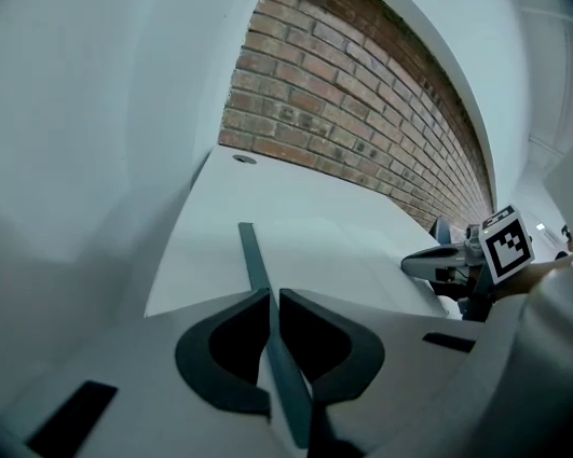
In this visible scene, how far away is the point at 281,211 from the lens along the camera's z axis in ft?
0.881

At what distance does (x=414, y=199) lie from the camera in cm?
89.9

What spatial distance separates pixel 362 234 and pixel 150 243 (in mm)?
534

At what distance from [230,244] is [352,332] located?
14.5 cm

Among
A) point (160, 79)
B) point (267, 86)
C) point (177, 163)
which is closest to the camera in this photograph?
point (160, 79)

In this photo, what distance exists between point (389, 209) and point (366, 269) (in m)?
0.467

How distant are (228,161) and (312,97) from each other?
1.118ft

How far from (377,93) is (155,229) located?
0.852 m

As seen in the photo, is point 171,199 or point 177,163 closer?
point 177,163

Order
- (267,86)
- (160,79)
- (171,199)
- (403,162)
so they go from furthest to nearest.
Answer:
(403,162), (267,86), (171,199), (160,79)

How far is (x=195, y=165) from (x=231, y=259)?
0.273 meters

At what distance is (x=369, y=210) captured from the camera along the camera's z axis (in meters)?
0.463

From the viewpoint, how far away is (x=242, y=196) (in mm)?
261

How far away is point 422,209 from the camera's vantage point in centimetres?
99.8

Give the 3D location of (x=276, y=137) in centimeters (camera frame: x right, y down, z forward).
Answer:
(-2.8, -29.6, 47.9)

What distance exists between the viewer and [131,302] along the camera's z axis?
1.274ft

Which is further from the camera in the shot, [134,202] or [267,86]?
[267,86]

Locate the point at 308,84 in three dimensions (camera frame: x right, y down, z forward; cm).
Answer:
(7.5, -43.8, 39.0)

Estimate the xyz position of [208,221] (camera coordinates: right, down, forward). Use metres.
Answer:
(-0.095, -0.008, 0.188)

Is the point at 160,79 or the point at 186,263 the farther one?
the point at 160,79

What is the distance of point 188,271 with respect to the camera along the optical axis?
0.426ft

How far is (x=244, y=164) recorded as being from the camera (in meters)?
0.384

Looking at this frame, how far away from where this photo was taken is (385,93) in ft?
1.474
